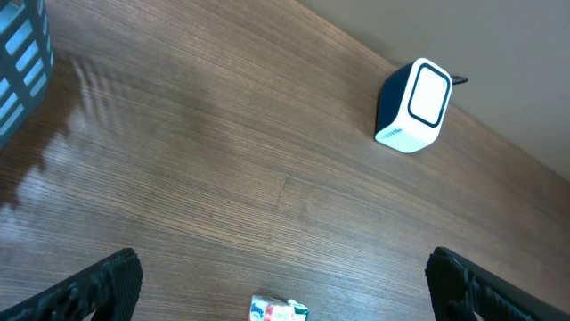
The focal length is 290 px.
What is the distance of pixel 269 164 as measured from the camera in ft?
1.205

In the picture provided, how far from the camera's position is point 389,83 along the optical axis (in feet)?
1.524

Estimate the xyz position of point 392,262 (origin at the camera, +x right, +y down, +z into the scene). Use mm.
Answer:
(157, 149, 425)

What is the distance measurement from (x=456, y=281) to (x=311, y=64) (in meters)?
0.401

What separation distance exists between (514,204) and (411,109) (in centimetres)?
41.3

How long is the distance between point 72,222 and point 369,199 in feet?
1.186

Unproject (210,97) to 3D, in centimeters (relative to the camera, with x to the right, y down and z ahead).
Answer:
(-9.1, -7.8, 35.1)

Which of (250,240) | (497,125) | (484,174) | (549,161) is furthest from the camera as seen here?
(549,161)

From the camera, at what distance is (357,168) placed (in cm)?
43.4

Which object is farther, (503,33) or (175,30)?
(503,33)

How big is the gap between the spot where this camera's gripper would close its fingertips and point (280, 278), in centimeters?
26.6

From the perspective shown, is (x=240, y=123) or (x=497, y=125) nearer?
(x=240, y=123)

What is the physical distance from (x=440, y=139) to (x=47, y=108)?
591 mm

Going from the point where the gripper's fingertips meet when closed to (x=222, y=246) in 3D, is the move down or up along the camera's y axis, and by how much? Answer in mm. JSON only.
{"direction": "down", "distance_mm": 59}

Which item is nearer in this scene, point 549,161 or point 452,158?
point 452,158

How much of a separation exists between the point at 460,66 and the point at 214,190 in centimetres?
47.8

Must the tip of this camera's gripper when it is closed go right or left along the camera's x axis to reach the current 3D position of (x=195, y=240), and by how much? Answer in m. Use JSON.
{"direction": "left", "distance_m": 0.095}

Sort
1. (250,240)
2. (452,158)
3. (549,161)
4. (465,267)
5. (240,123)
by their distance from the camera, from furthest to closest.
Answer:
1. (549,161)
2. (452,158)
3. (240,123)
4. (250,240)
5. (465,267)

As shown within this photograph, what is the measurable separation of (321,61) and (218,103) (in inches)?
7.40

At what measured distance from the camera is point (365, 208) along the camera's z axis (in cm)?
42.5

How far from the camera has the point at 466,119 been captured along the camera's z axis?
23.95 inches

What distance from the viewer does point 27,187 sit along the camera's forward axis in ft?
0.823

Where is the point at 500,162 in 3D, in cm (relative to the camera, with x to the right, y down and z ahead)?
(47.9, 0.2, 63.6)

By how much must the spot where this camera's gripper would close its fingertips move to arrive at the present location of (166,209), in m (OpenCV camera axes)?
(-0.123, 0.016, 0.204)

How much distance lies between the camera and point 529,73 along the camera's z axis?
1.614 ft

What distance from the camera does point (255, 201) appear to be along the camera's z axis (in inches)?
13.66

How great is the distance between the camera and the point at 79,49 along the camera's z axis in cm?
29.5
